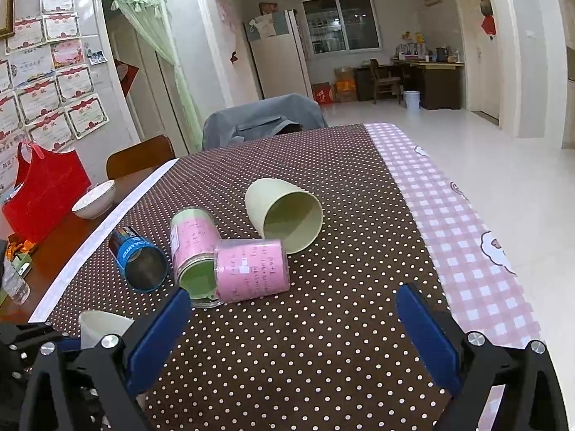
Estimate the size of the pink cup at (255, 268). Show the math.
Physical span: about 6.9 cm
Opposite edges: (215, 272), (287, 266)
Apparent span = sqrt((287 - 215)^2 + (272 - 266)^2) = 72 px
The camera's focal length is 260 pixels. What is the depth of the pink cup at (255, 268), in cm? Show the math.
Depth = focal length * physical span / apparent span = 260 * 6.9 / 72 = 24.9 cm
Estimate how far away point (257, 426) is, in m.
0.148
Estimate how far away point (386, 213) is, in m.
0.332
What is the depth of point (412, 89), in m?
3.523
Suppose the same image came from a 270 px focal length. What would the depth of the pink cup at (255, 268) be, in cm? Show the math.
Depth = focal length * physical span / apparent span = 270 * 6.9 / 72 = 25.9 cm
